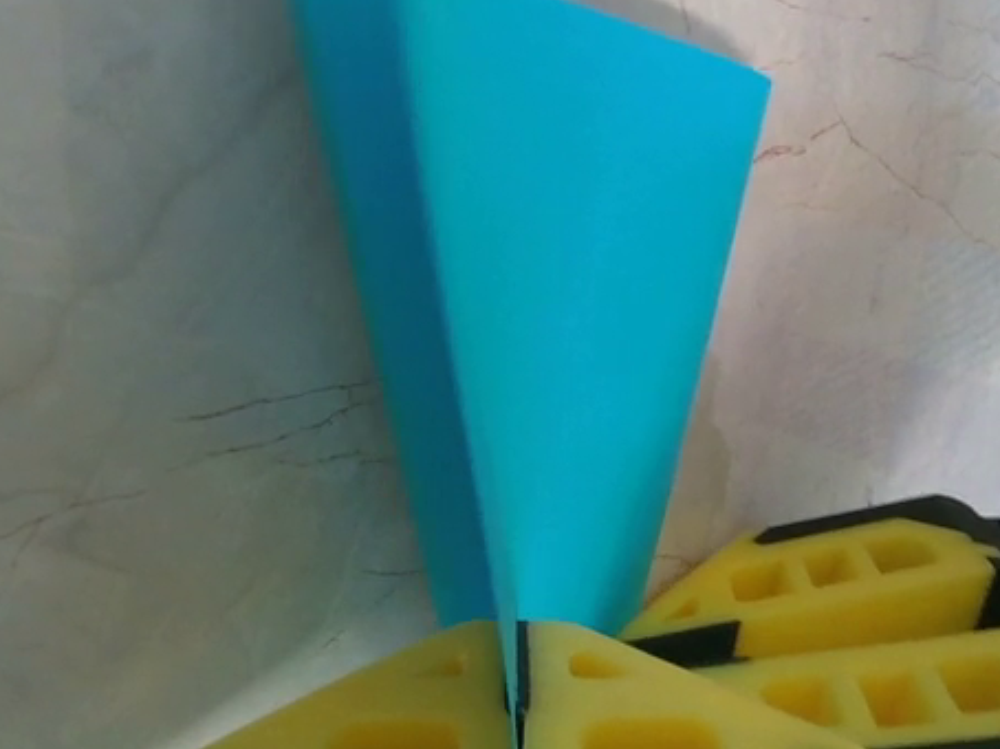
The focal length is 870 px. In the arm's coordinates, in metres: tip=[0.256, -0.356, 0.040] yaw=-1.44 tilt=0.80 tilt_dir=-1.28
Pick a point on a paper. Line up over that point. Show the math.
Paper: at (536, 254)
Going straight down, the gripper lands at: (406, 594)
Gap right in the image ≈ 0.019 m
Gap up in the image ≈ 0.040 m
Image right, in the arm's axes = (cos(yaw), sin(yaw)) = (cos(-1.44), sin(-1.44)) = (0.130, -0.991)
Image up, in the arm's axes = (-sin(yaw), cos(yaw)) = (0.991, 0.130)
Move = gap right * image right + gap up * image up = 0.019 * (0.130, -0.991) + 0.040 * (0.991, 0.130) = (0.042, -0.014) m
Goal = tip + move = (0.256, -0.356) + (0.042, -0.014) = (0.298, -0.370) m
Length of the move = sqrt(0.042^2 + (-0.014)^2) = 0.044 m
Lined up already (within 0.02 m)? 0.044 >= 0.02, so no
